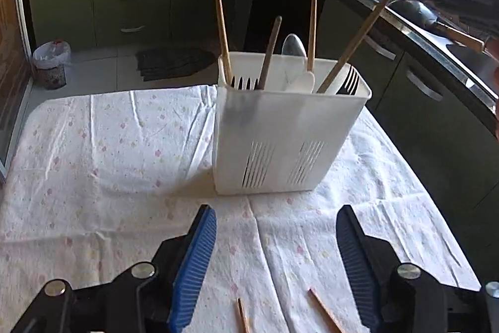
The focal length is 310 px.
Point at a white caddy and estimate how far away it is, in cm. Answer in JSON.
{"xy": [278, 149], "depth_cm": 31.4}
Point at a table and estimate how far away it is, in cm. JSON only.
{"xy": [105, 160], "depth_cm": 35.1}
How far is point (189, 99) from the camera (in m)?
0.471
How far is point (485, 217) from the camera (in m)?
0.570
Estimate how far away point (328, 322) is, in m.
0.271
